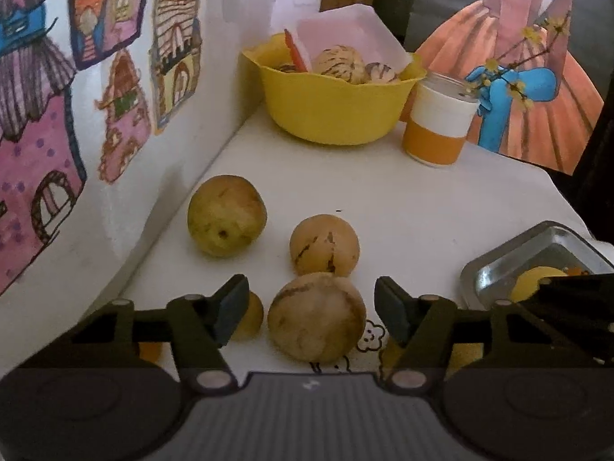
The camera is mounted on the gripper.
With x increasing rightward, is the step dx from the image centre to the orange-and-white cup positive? Yes
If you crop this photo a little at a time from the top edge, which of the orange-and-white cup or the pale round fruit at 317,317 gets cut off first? The orange-and-white cup
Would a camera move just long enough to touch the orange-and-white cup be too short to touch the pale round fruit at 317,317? No
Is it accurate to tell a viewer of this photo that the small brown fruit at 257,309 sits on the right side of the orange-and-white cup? No
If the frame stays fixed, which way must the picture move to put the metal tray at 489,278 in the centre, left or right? Left
